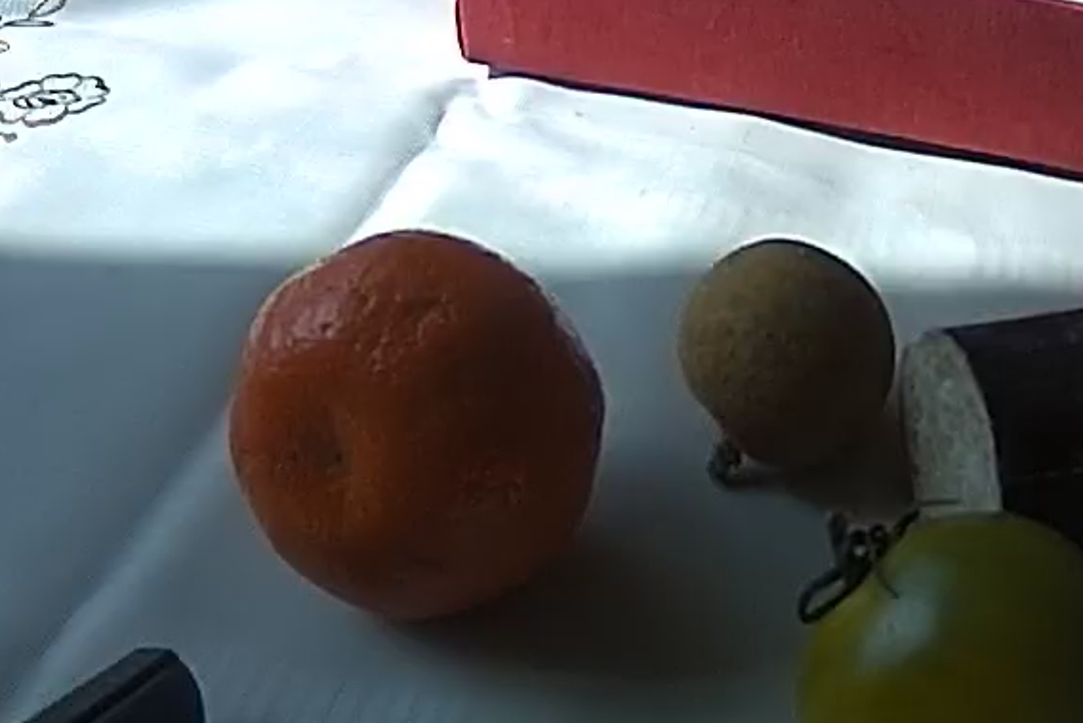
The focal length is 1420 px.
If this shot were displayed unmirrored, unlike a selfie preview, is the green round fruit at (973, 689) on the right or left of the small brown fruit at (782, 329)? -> Right.
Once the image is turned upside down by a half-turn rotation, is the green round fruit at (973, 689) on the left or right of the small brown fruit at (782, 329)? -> Left.
